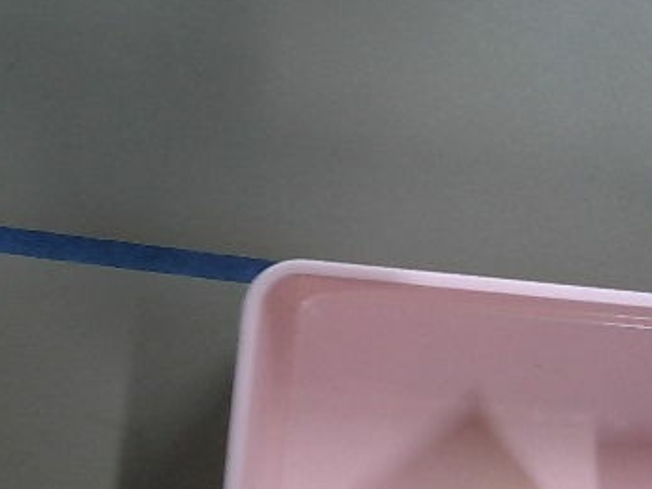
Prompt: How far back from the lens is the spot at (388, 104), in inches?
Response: 13.6 inches

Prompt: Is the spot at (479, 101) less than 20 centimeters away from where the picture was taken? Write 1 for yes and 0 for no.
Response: 0

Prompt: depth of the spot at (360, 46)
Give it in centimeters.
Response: 34.6 centimeters

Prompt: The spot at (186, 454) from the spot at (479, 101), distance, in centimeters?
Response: 17.6 centimeters

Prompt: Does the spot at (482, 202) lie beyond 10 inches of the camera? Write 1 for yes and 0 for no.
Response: 1

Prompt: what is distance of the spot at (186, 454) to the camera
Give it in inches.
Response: 13.2 inches

